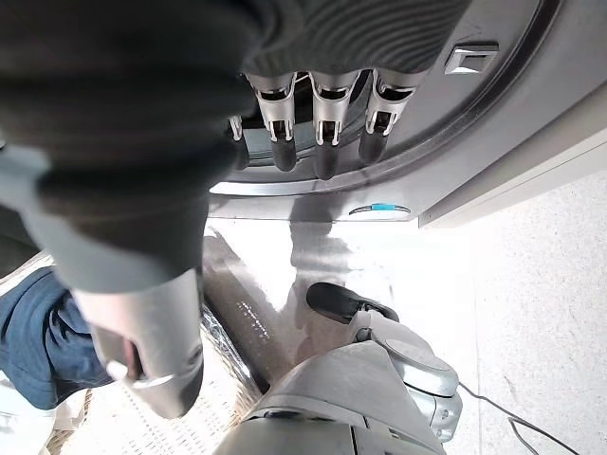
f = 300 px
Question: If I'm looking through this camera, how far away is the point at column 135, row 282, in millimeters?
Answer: 63 mm

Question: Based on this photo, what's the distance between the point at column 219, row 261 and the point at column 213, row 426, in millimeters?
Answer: 309 mm

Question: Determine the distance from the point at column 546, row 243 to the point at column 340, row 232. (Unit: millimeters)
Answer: 402 mm

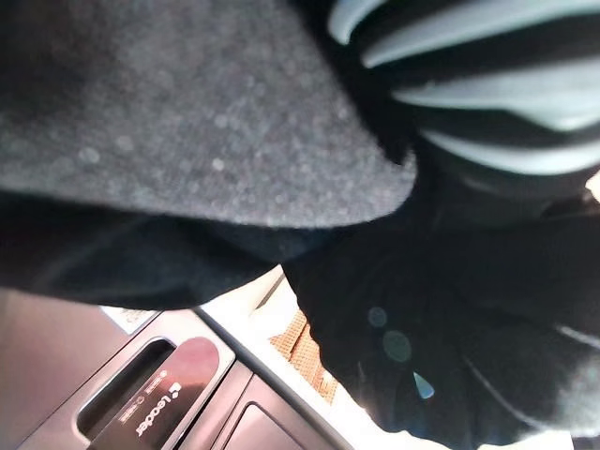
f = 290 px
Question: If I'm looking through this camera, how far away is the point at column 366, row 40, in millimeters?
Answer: 56 mm

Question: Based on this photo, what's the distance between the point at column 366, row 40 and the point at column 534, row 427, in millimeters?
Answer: 99 mm

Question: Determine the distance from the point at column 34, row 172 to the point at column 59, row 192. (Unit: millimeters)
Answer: 6 mm

